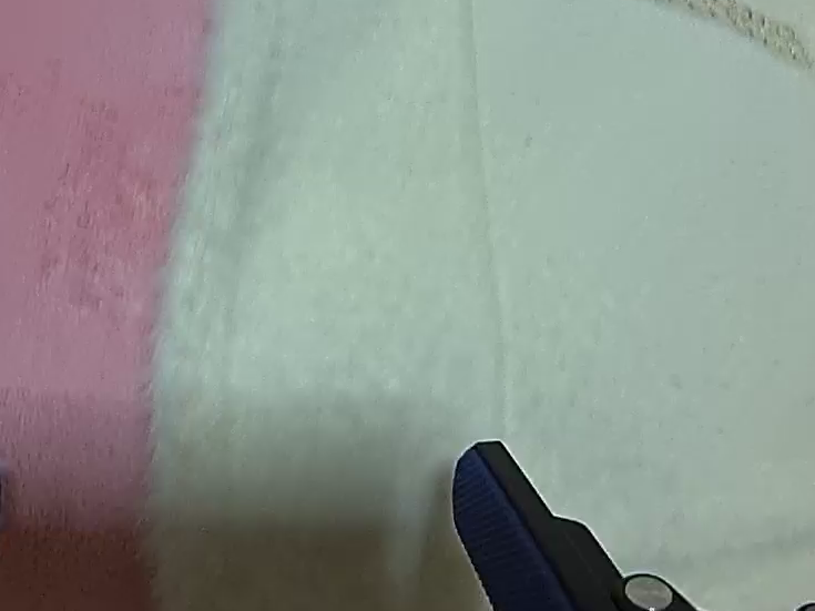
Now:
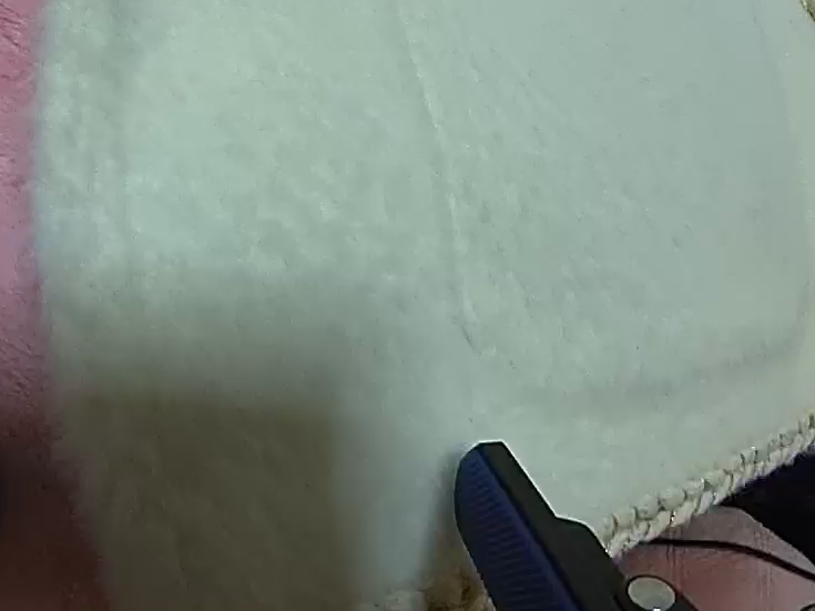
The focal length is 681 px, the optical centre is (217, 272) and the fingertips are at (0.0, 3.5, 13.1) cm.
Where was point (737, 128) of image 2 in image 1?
[800, 313]
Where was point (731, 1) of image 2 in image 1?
out of view
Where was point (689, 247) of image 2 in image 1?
[731, 436]
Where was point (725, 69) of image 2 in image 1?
[798, 256]
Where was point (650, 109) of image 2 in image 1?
[710, 297]
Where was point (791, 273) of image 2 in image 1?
out of view
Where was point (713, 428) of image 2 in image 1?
[734, 602]
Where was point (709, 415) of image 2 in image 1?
[730, 590]
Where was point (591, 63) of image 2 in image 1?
[659, 255]
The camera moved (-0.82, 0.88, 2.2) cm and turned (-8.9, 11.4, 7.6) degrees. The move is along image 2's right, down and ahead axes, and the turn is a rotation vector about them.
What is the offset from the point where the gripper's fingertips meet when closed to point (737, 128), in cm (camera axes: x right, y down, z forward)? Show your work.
Match in image 1: (800, 313)
Lens distortion: too large to triangulate
Estimated depth ≈ 15.0 cm
Right of the camera ≈ 14.9 cm
Down from the camera ≈ -4.1 cm
Offset = (right, down, depth) − fingertips = (14.9, -4.1, 15.0) − (0.0, 3.5, 13.1) = (14.9, -7.6, 1.9) cm
Between the fingers? no
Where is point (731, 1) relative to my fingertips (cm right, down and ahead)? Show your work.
Match in image 1: out of view, so can't triangulate
Estimated depth ≈ 16.0 cm
Right of the camera ≈ 16.6 cm
Down from the camera ≈ -8.7 cm
Offset = (right, down, depth) − fingertips = (16.6, -8.7, 16.0) − (0.0, 3.5, 13.1) = (16.6, -12.2, 2.9) cm
Between the fingers? no
